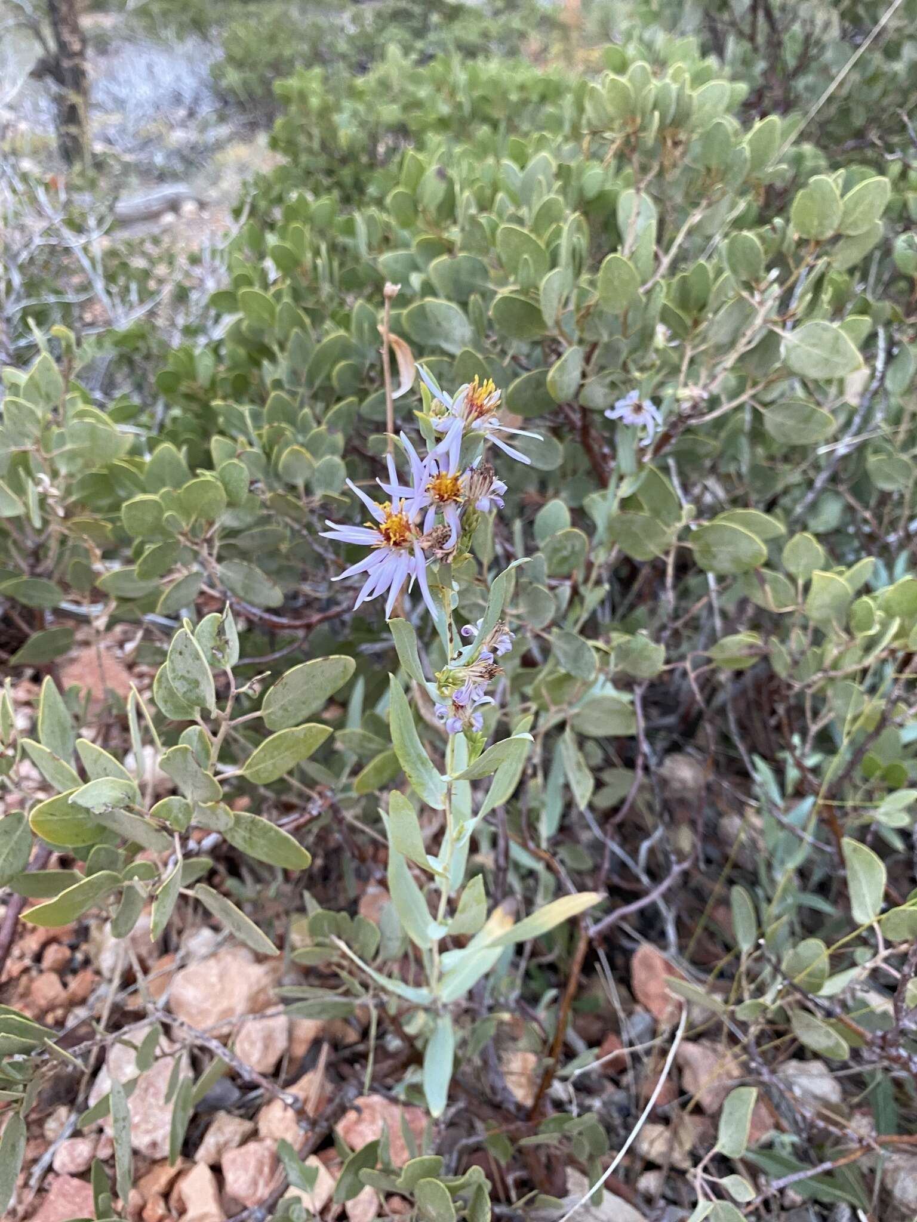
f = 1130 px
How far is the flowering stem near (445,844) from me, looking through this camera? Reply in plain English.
About 338 millimetres from the camera.
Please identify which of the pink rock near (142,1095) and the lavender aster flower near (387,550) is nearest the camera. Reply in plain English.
That's the lavender aster flower.
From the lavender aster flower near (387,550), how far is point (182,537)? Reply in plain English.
About 135 millimetres, straight-line.
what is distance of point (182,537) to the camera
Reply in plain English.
The camera is 401 millimetres from point (182,537).
